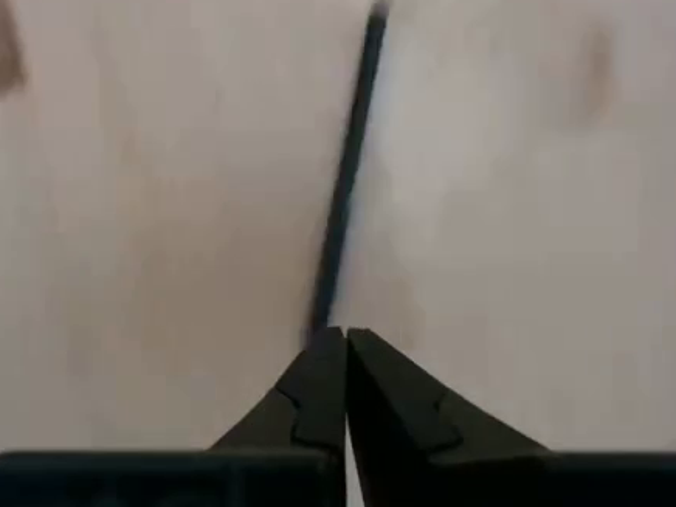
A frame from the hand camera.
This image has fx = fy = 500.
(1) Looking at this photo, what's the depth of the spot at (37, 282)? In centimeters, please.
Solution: 14.5 centimeters
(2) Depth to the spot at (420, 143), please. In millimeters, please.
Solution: 159 millimeters
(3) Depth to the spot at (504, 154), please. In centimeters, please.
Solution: 16.3 centimeters
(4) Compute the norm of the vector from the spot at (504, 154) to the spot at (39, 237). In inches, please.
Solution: 5.8 inches
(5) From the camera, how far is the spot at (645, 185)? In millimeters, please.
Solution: 173 millimeters
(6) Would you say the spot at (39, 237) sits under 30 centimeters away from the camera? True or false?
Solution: true
